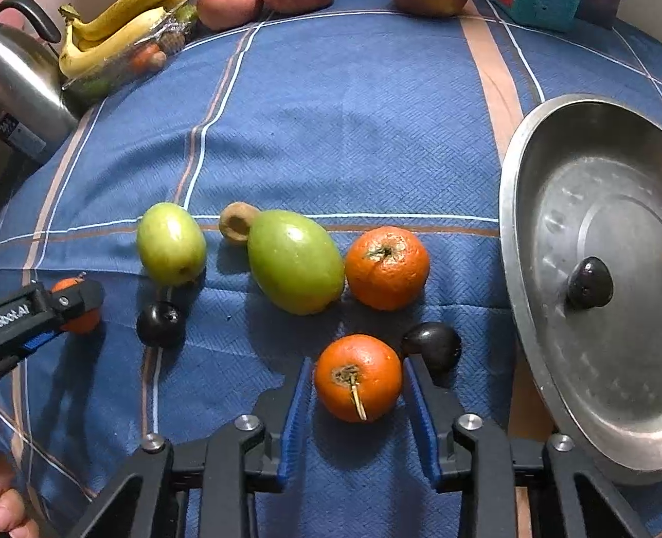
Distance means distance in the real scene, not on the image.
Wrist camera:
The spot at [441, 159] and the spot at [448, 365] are 108 millimetres apart.
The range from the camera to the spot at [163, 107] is 227 millimetres.
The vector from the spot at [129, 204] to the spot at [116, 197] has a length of 23 millimetres.
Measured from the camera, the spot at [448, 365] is 117 millimetres away.
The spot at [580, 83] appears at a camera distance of 160 millimetres.
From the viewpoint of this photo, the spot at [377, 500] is 117 millimetres away.
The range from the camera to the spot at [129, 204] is 198 millimetres.
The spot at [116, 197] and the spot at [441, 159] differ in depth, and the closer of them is the spot at [441, 159].
